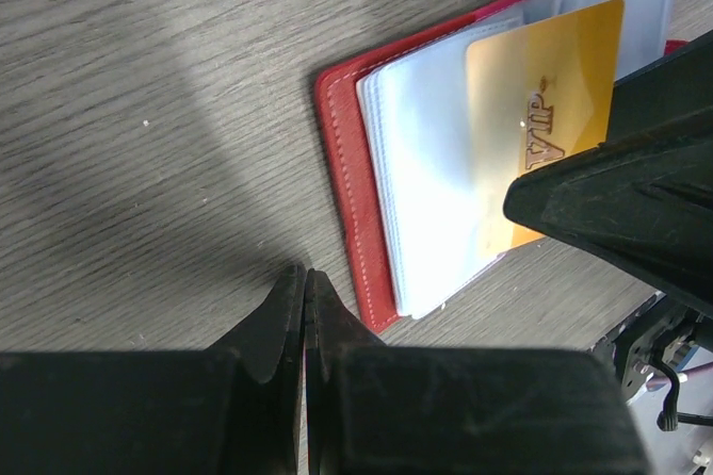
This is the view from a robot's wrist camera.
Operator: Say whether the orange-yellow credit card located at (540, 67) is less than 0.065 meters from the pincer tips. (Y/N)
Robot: N
